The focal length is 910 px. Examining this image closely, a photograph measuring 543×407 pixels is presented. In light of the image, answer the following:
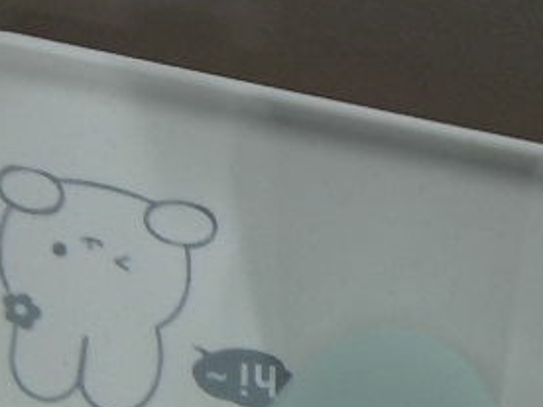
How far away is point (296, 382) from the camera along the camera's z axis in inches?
10.49

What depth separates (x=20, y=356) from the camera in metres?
0.28

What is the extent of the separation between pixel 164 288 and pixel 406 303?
7.0cm

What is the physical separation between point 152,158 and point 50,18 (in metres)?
0.05

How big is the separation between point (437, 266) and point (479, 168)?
0.099 feet

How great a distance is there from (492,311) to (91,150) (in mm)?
123

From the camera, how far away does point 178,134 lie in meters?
0.26

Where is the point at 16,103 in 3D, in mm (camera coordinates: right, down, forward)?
(-72, -29, 268)

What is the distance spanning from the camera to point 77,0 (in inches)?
10.38

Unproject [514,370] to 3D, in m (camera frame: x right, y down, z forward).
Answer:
(0.069, 0.047, 0.256)

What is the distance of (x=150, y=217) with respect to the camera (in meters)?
0.27

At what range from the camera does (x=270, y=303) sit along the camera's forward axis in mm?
267

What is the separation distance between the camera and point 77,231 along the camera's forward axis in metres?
0.27

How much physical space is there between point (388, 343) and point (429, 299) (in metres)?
0.02

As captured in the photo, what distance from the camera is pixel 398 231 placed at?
0.26 m

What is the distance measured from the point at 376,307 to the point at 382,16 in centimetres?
8.3

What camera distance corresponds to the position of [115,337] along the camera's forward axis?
278 mm

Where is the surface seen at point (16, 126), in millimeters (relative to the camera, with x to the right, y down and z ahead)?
(-73, -22, 269)
